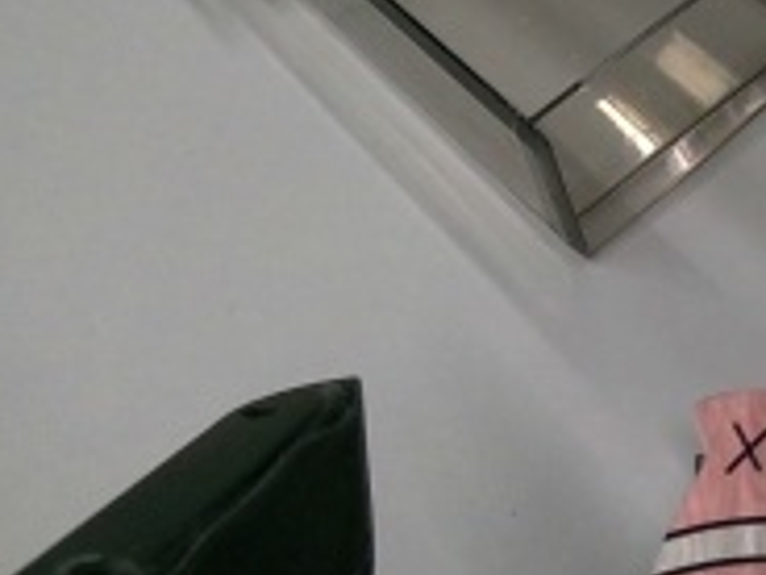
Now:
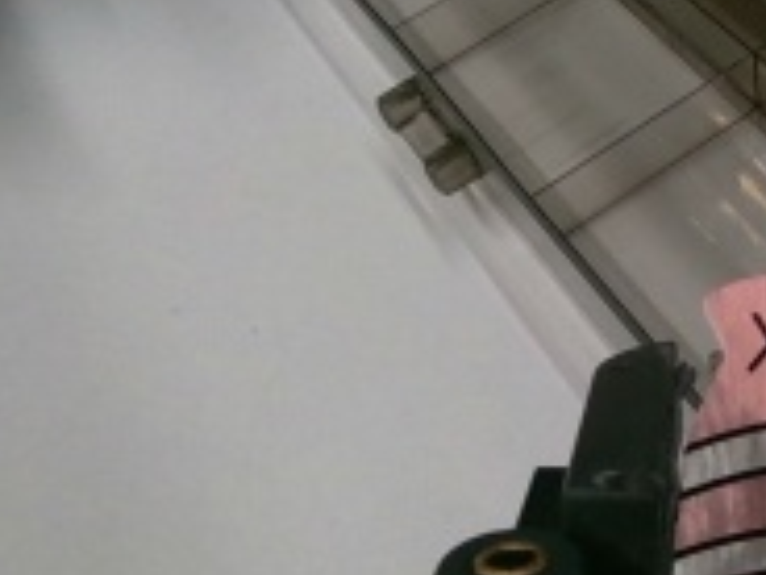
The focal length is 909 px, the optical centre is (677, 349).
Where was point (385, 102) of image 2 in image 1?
out of view
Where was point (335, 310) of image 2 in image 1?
[84, 105]
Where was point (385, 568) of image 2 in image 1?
[152, 377]
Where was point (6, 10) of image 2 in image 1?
out of view
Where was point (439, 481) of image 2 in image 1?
[218, 275]
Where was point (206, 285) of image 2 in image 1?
out of view
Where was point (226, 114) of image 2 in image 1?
out of view
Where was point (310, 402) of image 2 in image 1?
[54, 206]
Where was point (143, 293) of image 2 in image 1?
out of view
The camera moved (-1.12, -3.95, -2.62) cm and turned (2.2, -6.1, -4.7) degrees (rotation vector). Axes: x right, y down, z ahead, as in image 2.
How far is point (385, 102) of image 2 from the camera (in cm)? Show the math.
Same point in image 1: out of view, so can't triangulate
Estimated depth ≈ 21.8 cm
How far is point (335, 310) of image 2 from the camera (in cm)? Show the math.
Same point in image 1: (84, 105)
Lens distortion: small
Corrected for the turn = (84, 105) rotated by (-2.2, 6.1, 4.7) degrees = (237, 115)
Disparity in y = 115 − 310 = -195 px
Pixels from centre = 115 − 349 = -234 px
Depth = (focal length × move down − pixels from centre × move ahead) ÷ disparity = (909 × (-3.95) − (-234) × (-2.62)) ÷ (-195) = (-3590.55 − 613.08) ÷ (-195) = -4203.63 ÷ (-195) = 21.6 cm
